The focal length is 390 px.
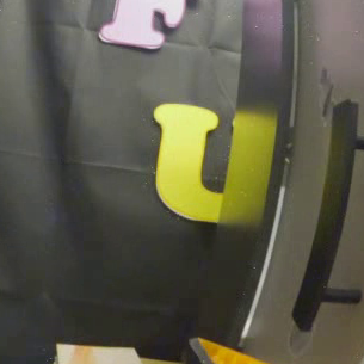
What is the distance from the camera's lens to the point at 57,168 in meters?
0.982

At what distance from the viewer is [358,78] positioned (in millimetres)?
269

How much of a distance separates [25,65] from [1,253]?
2.005ft

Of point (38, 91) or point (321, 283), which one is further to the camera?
point (38, 91)

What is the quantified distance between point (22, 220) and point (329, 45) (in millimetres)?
884

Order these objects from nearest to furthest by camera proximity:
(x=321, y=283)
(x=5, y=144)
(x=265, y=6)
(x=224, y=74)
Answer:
1. (x=321, y=283)
2. (x=265, y=6)
3. (x=5, y=144)
4. (x=224, y=74)

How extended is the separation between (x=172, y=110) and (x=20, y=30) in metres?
0.524

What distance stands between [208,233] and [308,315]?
0.858m

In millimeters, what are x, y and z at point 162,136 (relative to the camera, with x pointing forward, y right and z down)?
(1041, -50, -140)

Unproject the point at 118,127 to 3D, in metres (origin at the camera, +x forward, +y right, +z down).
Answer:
(1.031, -0.172, -0.172)

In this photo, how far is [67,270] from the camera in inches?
38.81

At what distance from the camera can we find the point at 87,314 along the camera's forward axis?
1.003 m

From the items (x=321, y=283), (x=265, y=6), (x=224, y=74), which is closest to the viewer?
(x=321, y=283)

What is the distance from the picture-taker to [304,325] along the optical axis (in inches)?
8.18

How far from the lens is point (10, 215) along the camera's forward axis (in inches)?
37.04

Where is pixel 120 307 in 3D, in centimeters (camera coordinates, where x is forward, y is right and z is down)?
(102.6, -15.7, 40.6)

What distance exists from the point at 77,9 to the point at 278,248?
3.249ft

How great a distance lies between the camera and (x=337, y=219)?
20.5 cm

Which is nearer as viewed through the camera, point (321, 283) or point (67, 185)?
point (321, 283)

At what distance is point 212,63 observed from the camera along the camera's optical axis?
3.623 feet

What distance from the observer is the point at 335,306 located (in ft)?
0.808

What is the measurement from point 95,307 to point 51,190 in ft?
1.306

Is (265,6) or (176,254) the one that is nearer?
(265,6)
